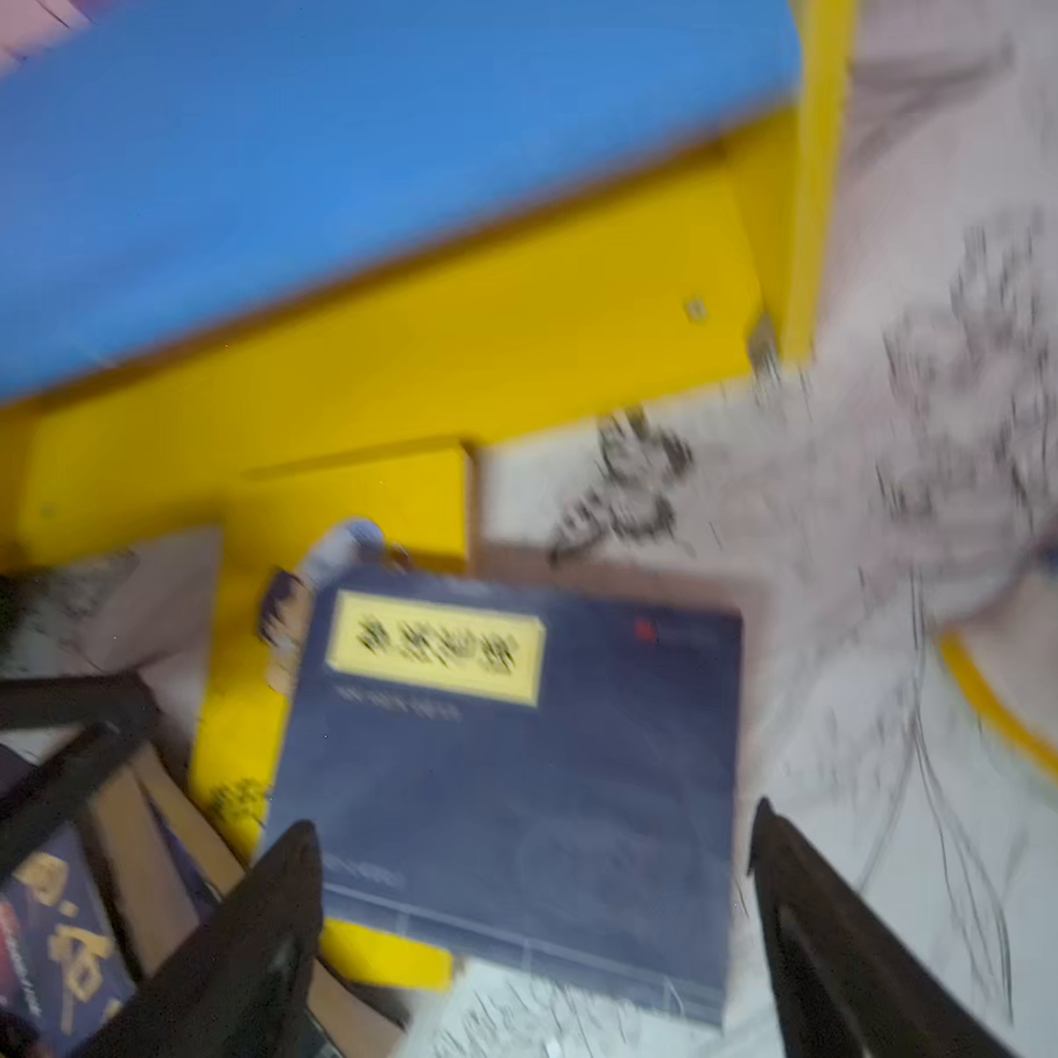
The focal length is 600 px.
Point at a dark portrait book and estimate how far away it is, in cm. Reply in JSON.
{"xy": [510, 758], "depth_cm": 23.2}
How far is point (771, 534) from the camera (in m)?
0.250
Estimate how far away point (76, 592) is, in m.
0.379
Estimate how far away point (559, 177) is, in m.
0.169
